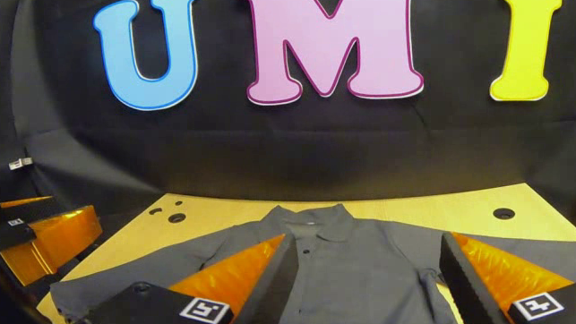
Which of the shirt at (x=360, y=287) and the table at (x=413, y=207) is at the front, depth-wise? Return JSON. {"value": "shirt"}
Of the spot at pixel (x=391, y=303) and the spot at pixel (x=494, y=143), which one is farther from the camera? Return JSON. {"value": "spot at pixel (x=494, y=143)"}
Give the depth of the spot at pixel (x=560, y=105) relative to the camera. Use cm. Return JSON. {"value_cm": 48.1}
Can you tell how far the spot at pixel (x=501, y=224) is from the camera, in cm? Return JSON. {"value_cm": 53.7}
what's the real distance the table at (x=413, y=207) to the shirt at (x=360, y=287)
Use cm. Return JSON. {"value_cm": 32.7}
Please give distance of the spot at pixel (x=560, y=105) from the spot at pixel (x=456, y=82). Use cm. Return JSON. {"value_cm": 33.9}
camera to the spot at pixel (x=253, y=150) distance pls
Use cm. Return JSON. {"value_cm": 71.3}
